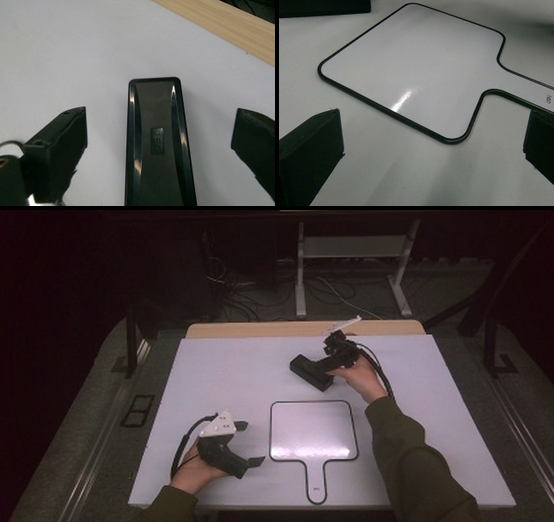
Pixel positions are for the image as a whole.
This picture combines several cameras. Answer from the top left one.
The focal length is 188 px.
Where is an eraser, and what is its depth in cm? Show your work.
Pixel: (158, 142)
Edge pixels: (127, 141), (187, 141)
Apparent size = 187 − 127 = 60 px
Actual size ≈ 4.6 cm
Depth = focal length × actual size ÷ apparent size = 188 × 4.6 ÷ 60 = 14.4 cm
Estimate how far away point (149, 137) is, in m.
0.146
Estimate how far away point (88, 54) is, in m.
0.238
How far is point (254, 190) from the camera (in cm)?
14.6
